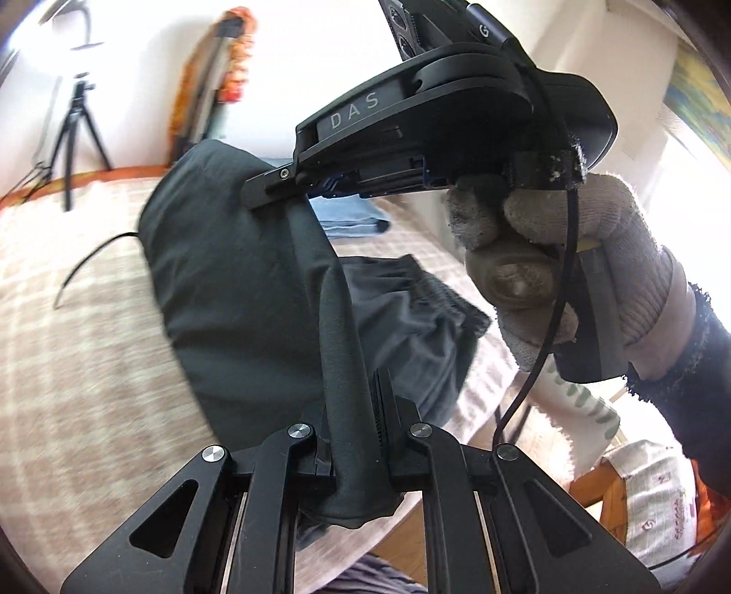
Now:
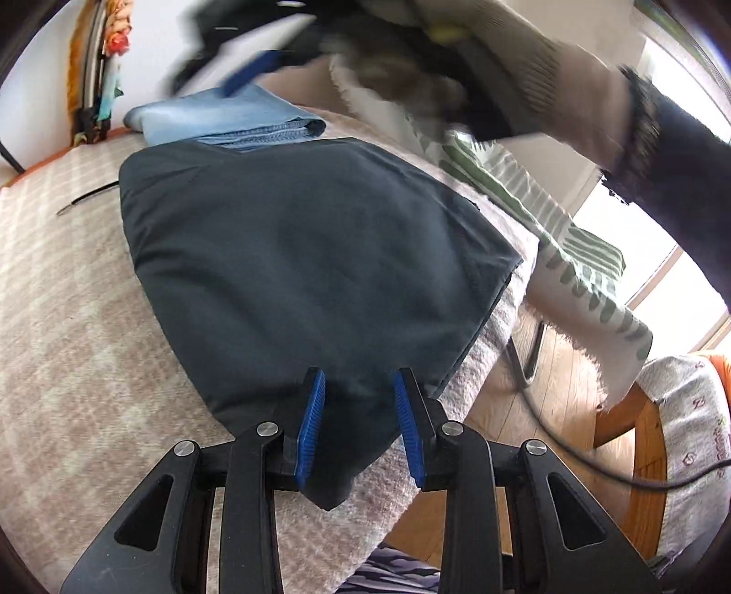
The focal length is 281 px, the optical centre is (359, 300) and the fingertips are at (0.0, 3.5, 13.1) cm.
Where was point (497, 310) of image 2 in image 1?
[480, 379]
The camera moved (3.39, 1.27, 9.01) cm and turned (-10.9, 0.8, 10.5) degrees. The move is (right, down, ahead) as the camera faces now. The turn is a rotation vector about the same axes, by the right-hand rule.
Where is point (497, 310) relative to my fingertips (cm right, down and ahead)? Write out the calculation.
In image 1: (480, 379)
Lens distortion: too large to triangulate
Depth by eye ≈ 24.7 cm
Right of the camera ≈ 13.3 cm
Down from the camera ≈ 0.9 cm
From the fingertips = (right, down, depth) − fingertips = (13.3, 0.9, 24.7) − (0.0, 3.5, 13.1) = (13.3, -2.6, 11.6) cm
Between the fingers? no
